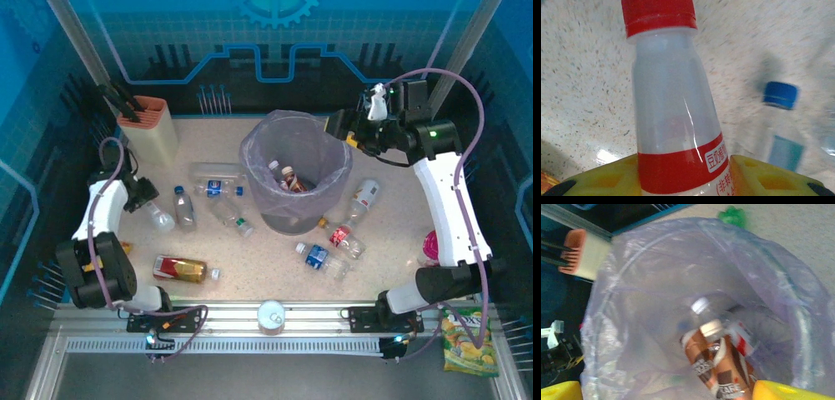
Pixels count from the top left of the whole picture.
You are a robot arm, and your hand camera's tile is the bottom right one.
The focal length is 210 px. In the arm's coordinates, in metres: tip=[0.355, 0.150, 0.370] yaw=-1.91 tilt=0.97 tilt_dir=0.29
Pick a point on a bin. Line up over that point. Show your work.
Bin: at (625, 289)
Spot straight below the gripper: (806, 375)
Offset right in the picture ≈ -0.150 m
Offset up in the picture ≈ 0.116 m
Picture right, in the arm's axes = (cos(yaw), sin(yaw)) = (cos(-1.91), sin(-1.91)) = (-0.333, -0.943)
Picture up, in the arm's axes = (-sin(yaw), cos(yaw)) = (0.943, -0.333)
Move = offset right × picture right + offset up × picture up = -0.150 × (-0.333, -0.943) + 0.116 × (0.943, -0.333) = (0.159, 0.103) m
Target = tip + move = (0.355, 0.150) + (0.159, 0.103) = (0.514, 0.253) m
Length of the move = √(0.159² + 0.103²) = 0.189 m
Lined up before the move (within 0.02 m)? 0.189 ≥ 0.02, so no
